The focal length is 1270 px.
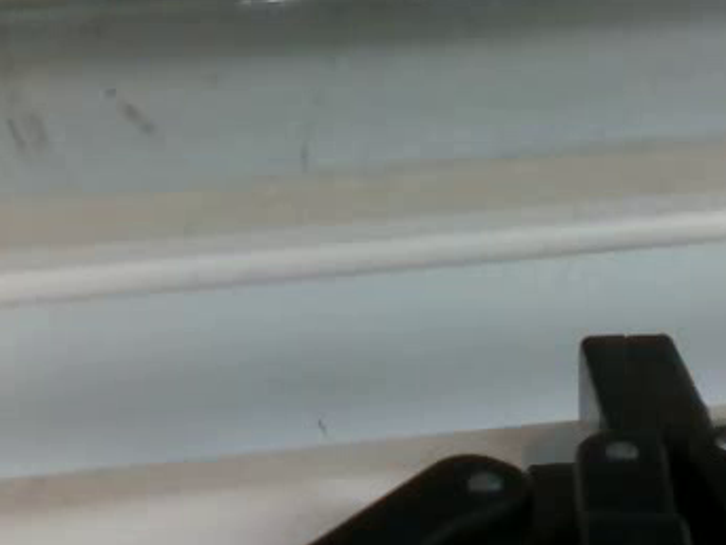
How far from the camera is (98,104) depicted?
18.33 inches

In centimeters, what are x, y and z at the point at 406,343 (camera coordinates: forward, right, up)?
(41.5, 1.4, -2.3)

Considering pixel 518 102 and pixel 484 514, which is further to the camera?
pixel 518 102

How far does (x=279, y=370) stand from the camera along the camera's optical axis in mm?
413

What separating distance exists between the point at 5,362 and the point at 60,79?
0.368 feet

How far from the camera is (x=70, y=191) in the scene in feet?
1.476

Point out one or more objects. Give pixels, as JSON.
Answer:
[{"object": "door glass", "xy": [421, 102]}, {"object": "handle bar", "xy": [167, 527]}]

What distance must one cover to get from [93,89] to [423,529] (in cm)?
36.4

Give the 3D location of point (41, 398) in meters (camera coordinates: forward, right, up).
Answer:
(0.413, -0.102, -0.040)

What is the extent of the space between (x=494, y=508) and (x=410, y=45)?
0.354m

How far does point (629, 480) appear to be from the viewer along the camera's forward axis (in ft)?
0.452

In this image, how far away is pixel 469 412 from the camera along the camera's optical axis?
40.2cm

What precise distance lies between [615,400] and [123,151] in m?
0.318

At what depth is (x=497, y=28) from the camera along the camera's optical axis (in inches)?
18.64

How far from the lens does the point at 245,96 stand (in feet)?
1.525

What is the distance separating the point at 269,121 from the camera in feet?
1.510

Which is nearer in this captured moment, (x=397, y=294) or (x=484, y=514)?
(x=484, y=514)
